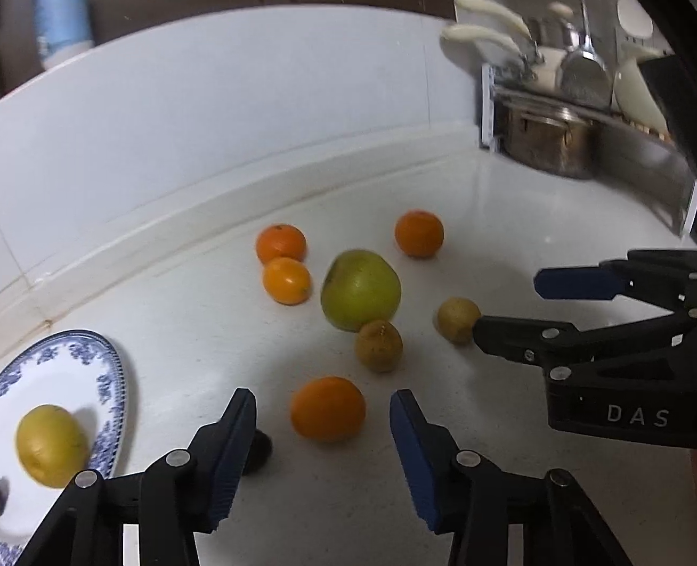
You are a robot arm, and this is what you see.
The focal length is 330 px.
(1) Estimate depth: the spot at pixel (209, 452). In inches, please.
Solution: From where the picture was taken, the spot at pixel (209, 452) is about 2.9 in away.
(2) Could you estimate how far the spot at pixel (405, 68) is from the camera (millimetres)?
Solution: Measured from the camera, the spot at pixel (405, 68) is 396 mm away.
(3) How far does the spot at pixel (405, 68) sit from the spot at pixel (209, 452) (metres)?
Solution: The Euclidean distance from the spot at pixel (209, 452) to the spot at pixel (405, 68) measures 0.496 m.
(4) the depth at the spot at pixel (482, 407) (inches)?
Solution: In this image, the depth of the spot at pixel (482, 407) is roughly 6.0 in.
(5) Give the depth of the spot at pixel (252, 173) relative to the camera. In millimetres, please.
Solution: The camera is separated from the spot at pixel (252, 173) by 343 mm.
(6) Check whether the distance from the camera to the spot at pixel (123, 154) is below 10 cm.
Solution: No.
